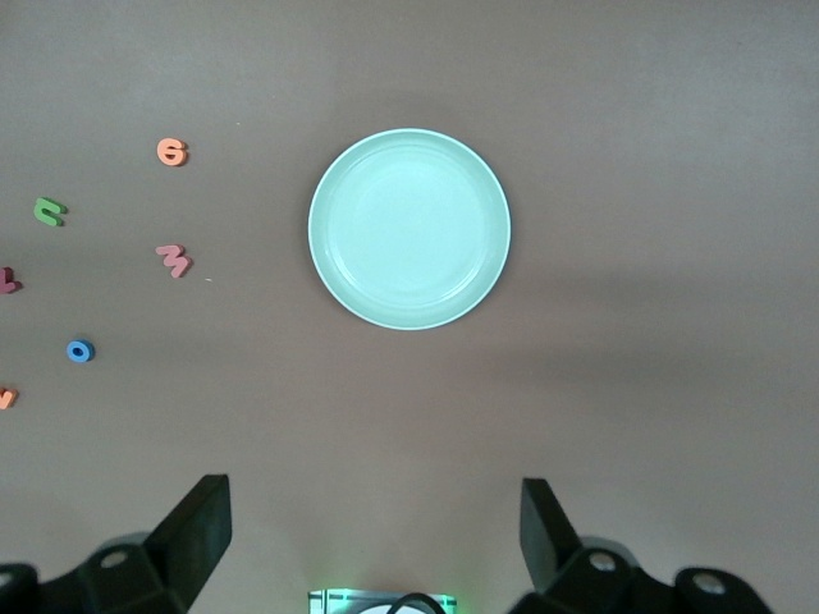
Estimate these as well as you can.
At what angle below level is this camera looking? 73 deg
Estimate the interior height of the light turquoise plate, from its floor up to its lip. 0.8 inches
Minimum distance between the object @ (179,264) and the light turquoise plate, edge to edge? 5.2 inches
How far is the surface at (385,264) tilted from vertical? 88 deg
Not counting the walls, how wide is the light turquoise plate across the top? 7.4 inches
